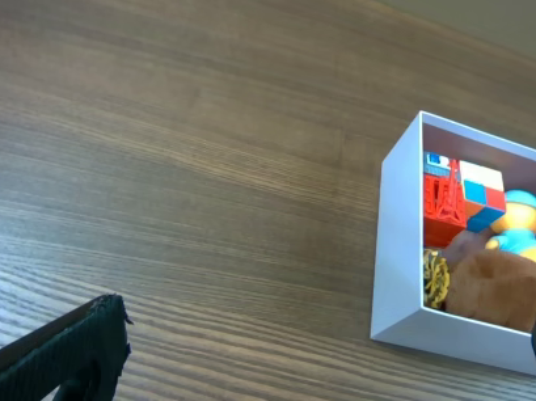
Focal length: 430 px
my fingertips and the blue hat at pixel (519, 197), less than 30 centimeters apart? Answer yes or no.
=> No.
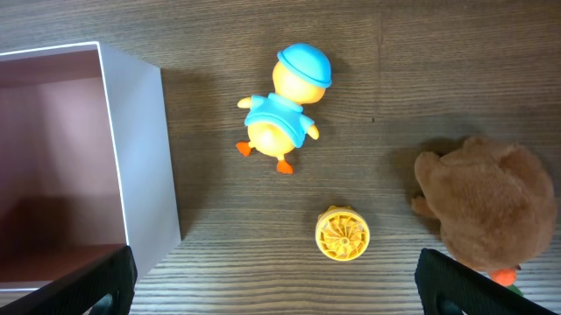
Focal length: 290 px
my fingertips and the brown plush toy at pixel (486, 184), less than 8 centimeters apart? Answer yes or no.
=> No.
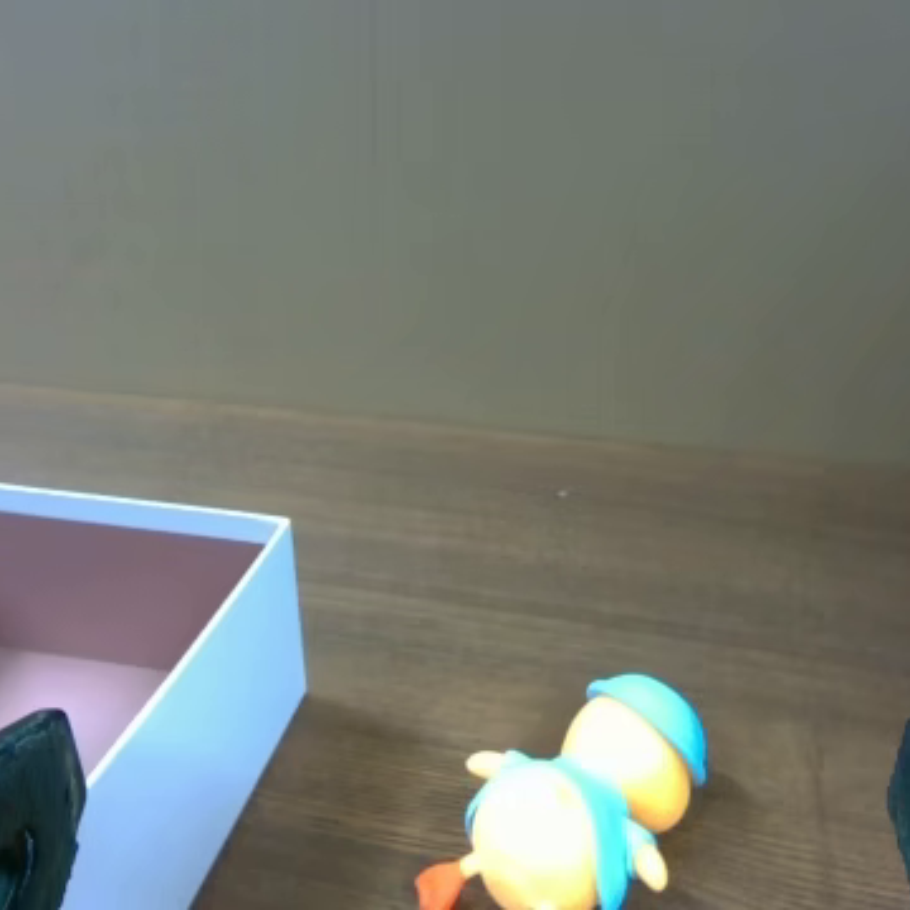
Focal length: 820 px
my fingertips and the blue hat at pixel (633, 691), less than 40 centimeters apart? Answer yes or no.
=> Yes.
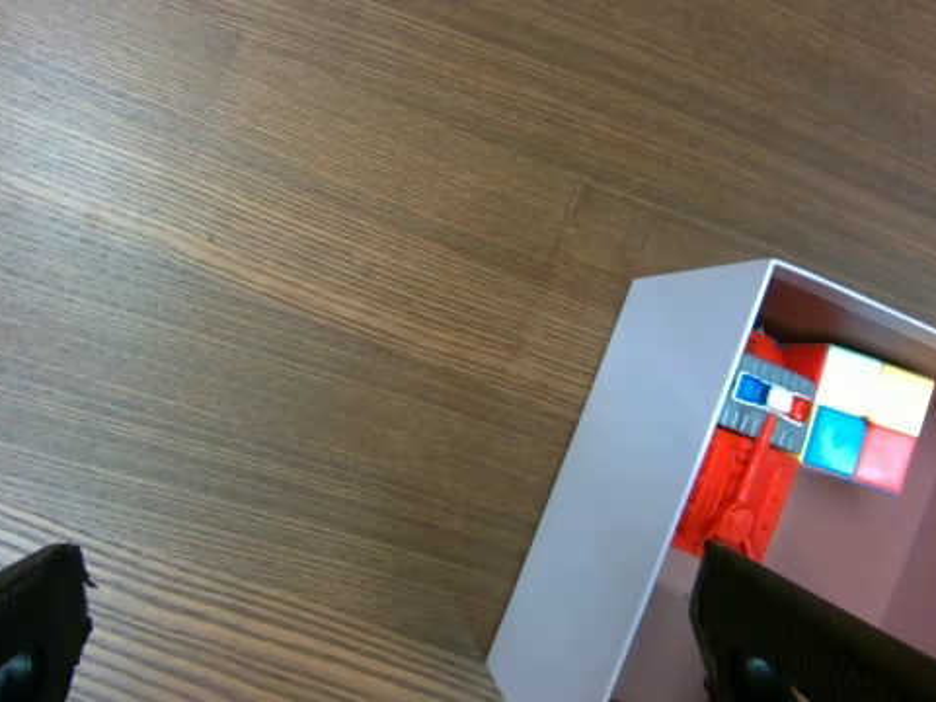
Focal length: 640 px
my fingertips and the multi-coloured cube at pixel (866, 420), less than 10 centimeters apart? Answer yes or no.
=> No.
